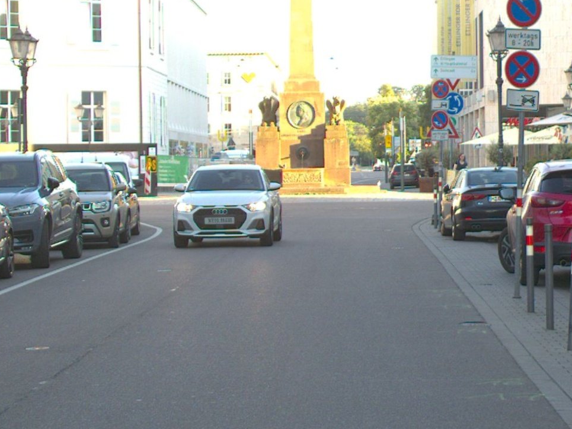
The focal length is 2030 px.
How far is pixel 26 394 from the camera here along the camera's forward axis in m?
13.4

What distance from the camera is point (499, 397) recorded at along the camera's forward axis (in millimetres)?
13295

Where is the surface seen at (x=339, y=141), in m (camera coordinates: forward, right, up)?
(78.10, 2.06, 2.77)

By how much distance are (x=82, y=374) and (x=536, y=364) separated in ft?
11.3

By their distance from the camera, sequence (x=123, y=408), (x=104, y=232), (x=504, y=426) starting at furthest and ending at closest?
1. (x=104, y=232)
2. (x=123, y=408)
3. (x=504, y=426)

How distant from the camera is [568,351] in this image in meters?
16.6

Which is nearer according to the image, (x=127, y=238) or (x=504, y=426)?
(x=504, y=426)

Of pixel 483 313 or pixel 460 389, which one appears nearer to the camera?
pixel 460 389

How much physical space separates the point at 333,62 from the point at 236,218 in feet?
141

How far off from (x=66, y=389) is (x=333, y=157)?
64195 mm

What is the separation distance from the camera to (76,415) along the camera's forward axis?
12588 millimetres

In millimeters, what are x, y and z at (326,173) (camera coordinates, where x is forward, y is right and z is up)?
(77149, 1561, 1537)

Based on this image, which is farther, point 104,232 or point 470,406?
point 104,232

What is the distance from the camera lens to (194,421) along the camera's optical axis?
39.9 ft

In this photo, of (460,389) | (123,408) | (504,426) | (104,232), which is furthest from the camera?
(104,232)

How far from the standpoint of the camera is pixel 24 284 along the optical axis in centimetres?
2638

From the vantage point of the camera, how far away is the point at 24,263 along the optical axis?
27.6m

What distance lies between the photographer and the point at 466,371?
1497 cm

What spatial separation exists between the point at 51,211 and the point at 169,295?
707cm

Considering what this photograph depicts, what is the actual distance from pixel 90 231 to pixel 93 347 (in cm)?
1599

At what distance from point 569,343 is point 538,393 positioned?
3.71m

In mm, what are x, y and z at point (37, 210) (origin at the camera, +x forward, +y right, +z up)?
(29690, -3604, 57)

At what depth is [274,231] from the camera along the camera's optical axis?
36039 millimetres
